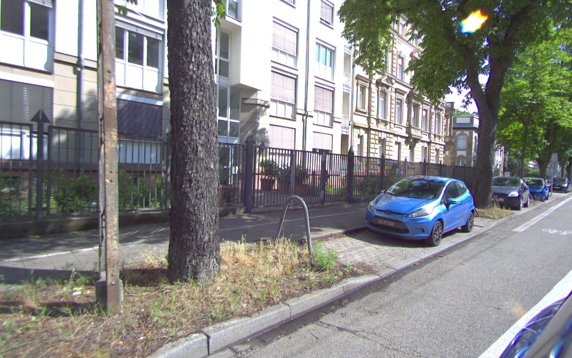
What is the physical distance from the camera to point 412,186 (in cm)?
908

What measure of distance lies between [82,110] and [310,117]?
1253 cm

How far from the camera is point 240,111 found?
16.7 meters

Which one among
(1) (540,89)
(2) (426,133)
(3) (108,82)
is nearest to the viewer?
(3) (108,82)

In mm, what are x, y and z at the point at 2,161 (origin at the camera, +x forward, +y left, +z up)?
(9718, 8945, 527)

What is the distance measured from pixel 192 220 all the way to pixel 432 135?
105 feet

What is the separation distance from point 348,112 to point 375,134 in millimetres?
3608

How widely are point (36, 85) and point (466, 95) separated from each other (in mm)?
15423

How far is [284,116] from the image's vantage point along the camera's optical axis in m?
18.1

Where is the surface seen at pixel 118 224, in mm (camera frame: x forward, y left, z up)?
(6709, 3645, -962)

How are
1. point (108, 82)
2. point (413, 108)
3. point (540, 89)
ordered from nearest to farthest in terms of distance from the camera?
point (108, 82), point (540, 89), point (413, 108)

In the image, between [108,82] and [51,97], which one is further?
[51,97]

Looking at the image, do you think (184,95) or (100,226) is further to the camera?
(100,226)

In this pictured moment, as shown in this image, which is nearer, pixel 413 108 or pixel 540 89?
pixel 540 89

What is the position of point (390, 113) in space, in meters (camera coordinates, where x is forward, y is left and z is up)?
(26.94, -9.18, 5.48)

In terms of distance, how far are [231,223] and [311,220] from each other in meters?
2.15

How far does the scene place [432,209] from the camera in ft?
22.1

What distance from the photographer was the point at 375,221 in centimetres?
722

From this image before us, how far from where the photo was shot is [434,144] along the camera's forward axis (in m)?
33.8

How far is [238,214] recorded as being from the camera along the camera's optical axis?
8.74 metres

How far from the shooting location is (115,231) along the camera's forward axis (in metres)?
6.31

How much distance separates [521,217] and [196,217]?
1183 centimetres

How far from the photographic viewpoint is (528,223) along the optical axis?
32.9 feet
